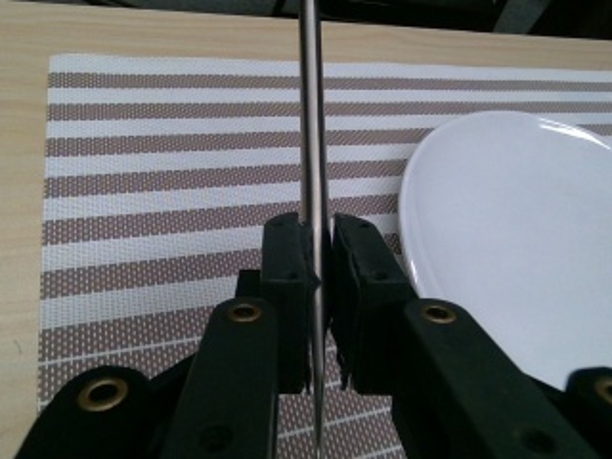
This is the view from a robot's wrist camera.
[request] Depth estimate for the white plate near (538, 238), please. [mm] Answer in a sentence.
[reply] The camera depth at the white plate near (538, 238) is 214 mm.
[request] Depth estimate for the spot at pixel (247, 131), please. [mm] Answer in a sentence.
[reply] The camera depth at the spot at pixel (247, 131) is 213 mm.
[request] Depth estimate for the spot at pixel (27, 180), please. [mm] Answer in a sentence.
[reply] The camera depth at the spot at pixel (27, 180) is 167 mm.
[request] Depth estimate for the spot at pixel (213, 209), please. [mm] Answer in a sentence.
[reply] The camera depth at the spot at pixel (213, 209) is 182 mm.
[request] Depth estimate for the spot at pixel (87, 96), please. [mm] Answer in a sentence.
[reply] The camera depth at the spot at pixel (87, 96) is 200 mm.
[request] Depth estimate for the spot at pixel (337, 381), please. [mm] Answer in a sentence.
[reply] The camera depth at the spot at pixel (337, 381) is 153 mm.
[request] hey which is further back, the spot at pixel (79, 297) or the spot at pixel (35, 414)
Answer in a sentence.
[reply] Of the pair the spot at pixel (79, 297) and the spot at pixel (35, 414), the one farther out is the spot at pixel (79, 297).
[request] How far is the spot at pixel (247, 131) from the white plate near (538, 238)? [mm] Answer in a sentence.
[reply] The spot at pixel (247, 131) and the white plate near (538, 238) are 157 mm apart.
